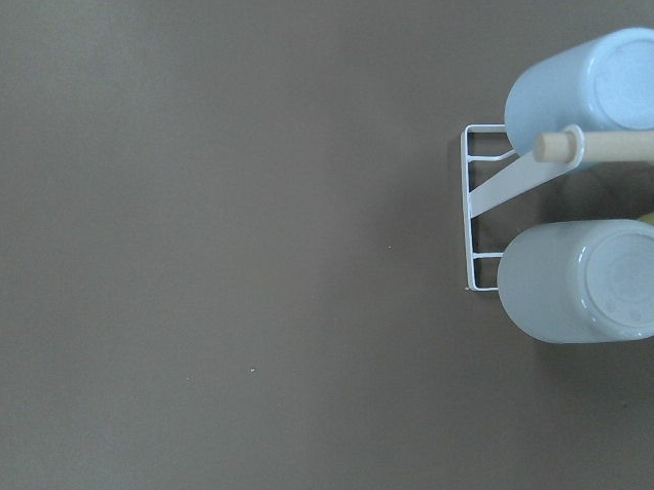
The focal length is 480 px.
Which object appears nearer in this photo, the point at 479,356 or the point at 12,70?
the point at 479,356

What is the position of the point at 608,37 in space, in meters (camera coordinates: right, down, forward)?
(0.138, -0.102, 0.234)

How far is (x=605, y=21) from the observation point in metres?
0.399

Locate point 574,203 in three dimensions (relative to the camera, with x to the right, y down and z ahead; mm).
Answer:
(199, -33, 385)

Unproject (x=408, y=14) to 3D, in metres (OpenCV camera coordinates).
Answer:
(0.069, -0.193, 0.402)

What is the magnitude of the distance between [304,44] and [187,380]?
29.1 centimetres

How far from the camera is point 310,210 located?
1.273 feet

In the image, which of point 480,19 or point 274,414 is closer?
point 274,414

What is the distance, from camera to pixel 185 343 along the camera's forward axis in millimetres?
379

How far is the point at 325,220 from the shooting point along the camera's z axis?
38.7 centimetres

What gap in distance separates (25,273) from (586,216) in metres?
0.456

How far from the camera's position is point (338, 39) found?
40.1 centimetres

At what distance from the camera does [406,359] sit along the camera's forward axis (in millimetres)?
375

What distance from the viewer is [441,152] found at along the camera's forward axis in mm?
391

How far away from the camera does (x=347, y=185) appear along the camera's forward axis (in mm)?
389

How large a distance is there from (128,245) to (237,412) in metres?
0.160

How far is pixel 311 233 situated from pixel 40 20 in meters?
0.296

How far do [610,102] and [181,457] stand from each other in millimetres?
371

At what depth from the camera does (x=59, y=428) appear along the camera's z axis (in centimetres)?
37.4

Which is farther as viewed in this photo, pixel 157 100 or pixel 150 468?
pixel 157 100

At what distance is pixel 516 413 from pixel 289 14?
37.3 cm
